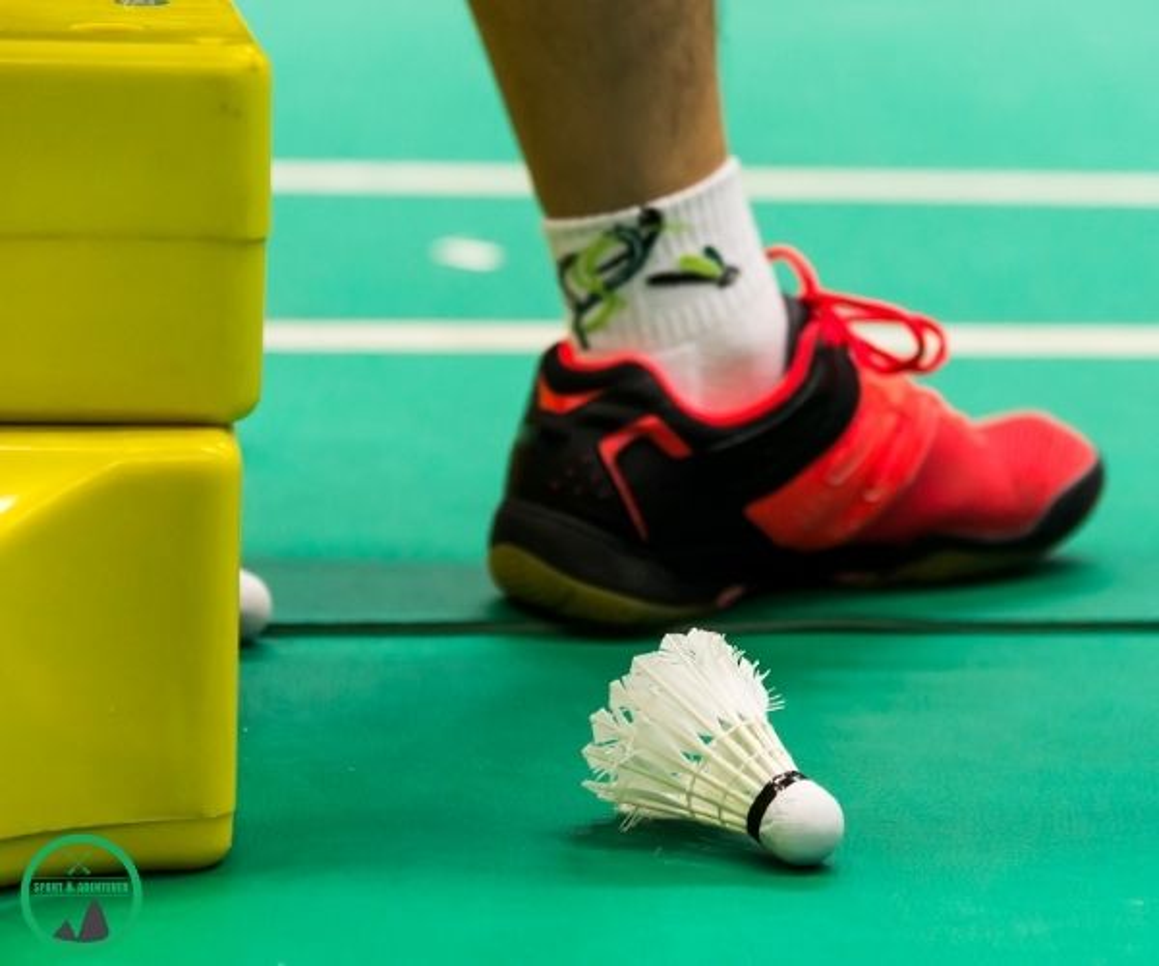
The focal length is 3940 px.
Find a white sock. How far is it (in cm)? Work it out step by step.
Pixel: (678, 290)
Edge pixels: (549, 219), (785, 364)
Size in the image = sqrt((785 - 549)^2 + (364 - 219)^2) = 277 px
Actual size: about 11.8 cm
Distance = focal length * actual size / size in the image = 3940 * 11.8 / 277 = 167.8 cm
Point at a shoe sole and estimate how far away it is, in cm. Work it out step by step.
Pixel: (678, 597)
Edge pixels: (493, 574), (1090, 511)
Size in the image = sqrt((1090 - 493)^2 + (574 - 511)^2) = 600 px
Actual size: about 25.4 cm
Distance = focal length * actual size / size in the image = 3940 * 25.4 / 600 = 166.8 cm
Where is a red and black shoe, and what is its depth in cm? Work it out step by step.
Pixel: (773, 480)
Edge pixels: (501, 509), (1092, 451)
Size in the image = sqrt((1092 - 501)^2 + (509 - 451)^2) = 594 px
Actual size: about 25.5 cm
Distance = focal length * actual size / size in the image = 3940 * 25.5 / 594 = 169.1 cm
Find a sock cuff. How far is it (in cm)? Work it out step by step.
Pixel: (648, 203)
Edge pixels: (549, 234), (738, 174)
Size in the image = sqrt((738 - 549)^2 + (234 - 174)^2) = 198 px
Actual size: about 8.4 cm
Distance = focal length * actual size / size in the image = 3940 * 8.4 / 198 = 167.2 cm
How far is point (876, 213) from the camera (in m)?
2.284
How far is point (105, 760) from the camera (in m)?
1.350
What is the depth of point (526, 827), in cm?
141.5
